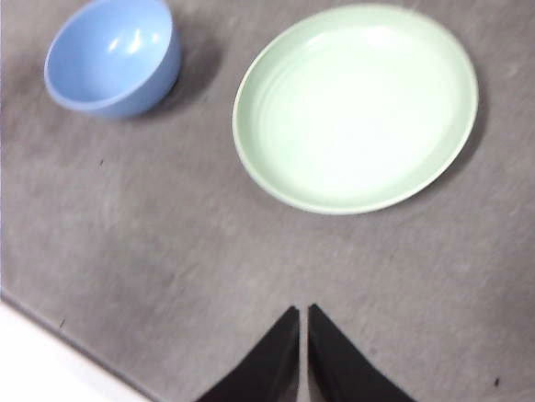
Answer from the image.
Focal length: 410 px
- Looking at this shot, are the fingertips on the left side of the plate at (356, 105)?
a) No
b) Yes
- b
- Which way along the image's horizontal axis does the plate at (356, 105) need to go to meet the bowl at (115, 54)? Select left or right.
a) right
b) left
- b
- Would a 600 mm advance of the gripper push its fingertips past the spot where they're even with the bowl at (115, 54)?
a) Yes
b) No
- a
